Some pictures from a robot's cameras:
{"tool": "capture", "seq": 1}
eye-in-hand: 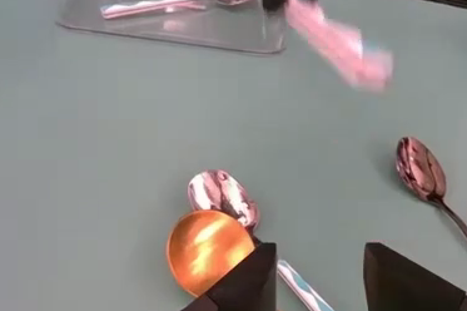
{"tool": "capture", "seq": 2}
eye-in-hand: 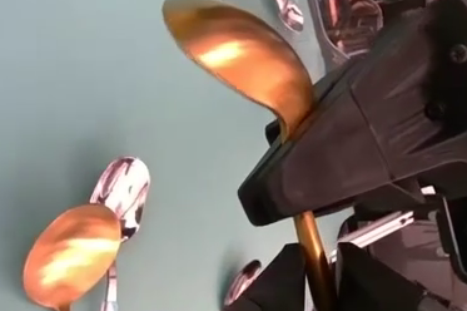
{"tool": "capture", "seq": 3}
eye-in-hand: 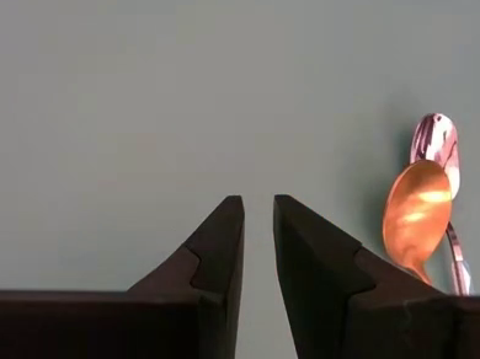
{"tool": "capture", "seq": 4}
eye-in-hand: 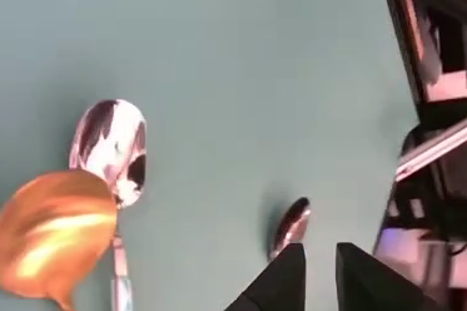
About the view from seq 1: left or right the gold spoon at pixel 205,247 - Left
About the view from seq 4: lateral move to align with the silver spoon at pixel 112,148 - Left 3 inches
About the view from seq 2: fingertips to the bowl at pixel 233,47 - 2 inches
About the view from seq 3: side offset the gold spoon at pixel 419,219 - Right 3 inches
